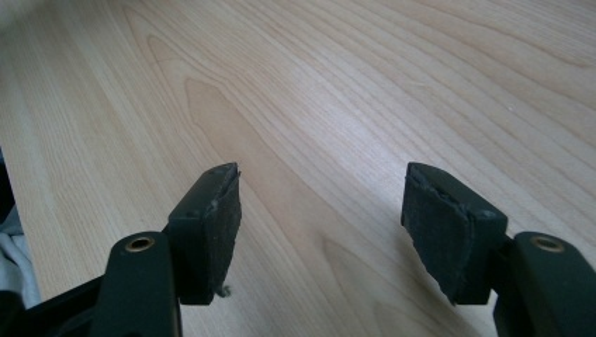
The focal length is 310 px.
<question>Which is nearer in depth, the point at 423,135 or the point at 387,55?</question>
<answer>The point at 423,135</answer>
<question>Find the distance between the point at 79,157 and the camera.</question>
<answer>18.4 centimetres</answer>
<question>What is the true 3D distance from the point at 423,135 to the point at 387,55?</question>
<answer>4.8 centimetres</answer>
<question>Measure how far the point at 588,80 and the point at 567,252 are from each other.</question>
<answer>10.4 centimetres</answer>
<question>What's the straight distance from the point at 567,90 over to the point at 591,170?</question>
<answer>3.5 centimetres</answer>
